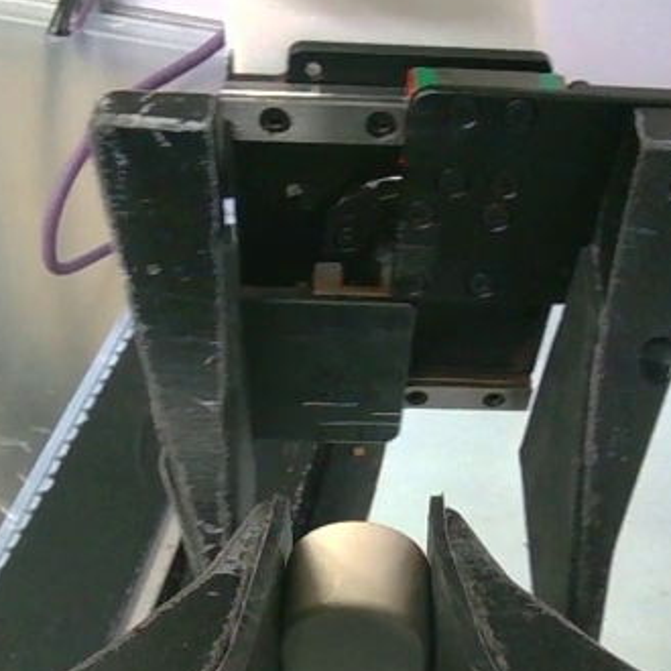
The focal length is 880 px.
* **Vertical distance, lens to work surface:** 34.8 cm
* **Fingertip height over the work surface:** 22.5 cm
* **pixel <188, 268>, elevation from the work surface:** 24.4 cm
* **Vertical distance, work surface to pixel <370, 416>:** 18.7 cm
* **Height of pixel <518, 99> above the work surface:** 27.3 cm
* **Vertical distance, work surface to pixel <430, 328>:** 21.1 cm
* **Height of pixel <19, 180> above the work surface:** 0.0 cm
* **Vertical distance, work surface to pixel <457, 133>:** 26.5 cm
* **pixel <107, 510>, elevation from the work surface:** 0.0 cm
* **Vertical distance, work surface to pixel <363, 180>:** 24.6 cm
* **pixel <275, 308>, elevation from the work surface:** 21.9 cm
